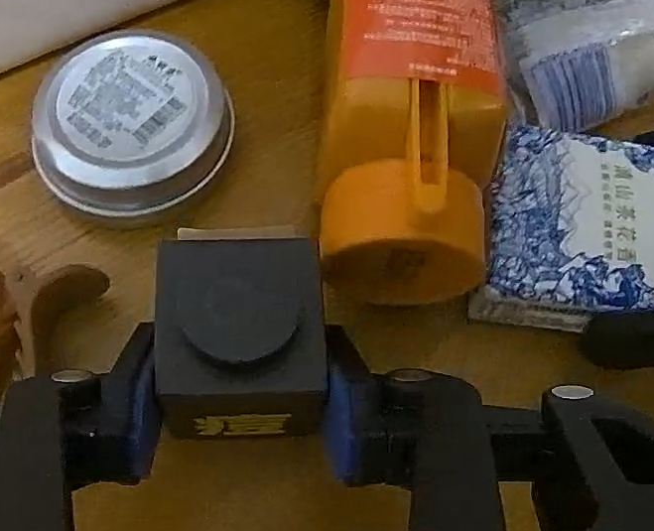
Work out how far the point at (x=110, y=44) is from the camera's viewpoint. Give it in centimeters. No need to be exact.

roughly 19 cm

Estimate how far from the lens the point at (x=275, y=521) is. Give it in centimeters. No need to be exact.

roughly 16 cm

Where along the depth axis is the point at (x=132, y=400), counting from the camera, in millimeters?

roughly 111 mm

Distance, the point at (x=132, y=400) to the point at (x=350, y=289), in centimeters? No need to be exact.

roughly 7 cm

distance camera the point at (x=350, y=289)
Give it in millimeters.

roughly 165 mm

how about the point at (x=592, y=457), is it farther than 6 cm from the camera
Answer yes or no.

yes

